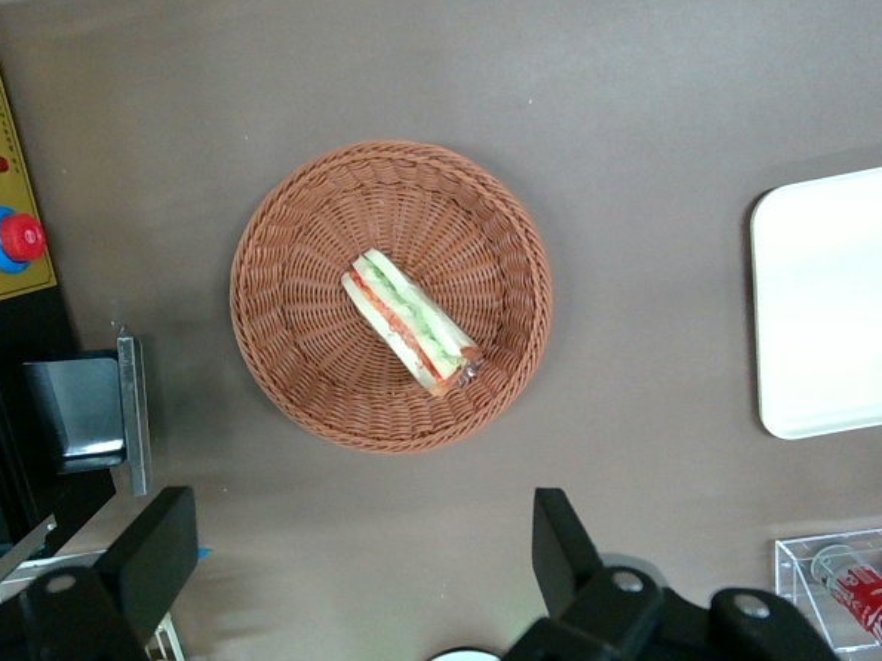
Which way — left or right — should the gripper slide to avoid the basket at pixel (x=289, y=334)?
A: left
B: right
B

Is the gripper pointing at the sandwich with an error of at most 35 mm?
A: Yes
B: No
A

